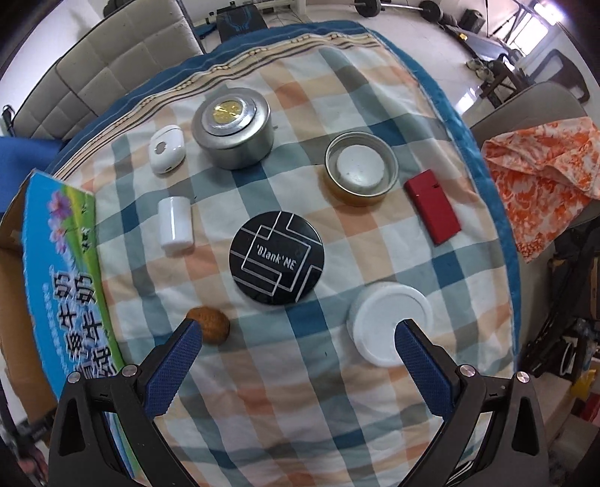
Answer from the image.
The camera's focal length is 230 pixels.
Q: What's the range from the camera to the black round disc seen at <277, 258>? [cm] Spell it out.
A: eighteen centimetres
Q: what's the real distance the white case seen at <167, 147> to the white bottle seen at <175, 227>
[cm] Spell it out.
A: ten centimetres
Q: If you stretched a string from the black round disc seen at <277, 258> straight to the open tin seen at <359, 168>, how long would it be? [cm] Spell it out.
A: eleven centimetres
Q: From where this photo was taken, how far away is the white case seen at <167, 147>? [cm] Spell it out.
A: twenty centimetres
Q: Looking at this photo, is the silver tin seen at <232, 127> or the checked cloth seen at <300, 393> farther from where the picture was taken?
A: the checked cloth
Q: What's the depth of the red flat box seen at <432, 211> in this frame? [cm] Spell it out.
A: twenty centimetres
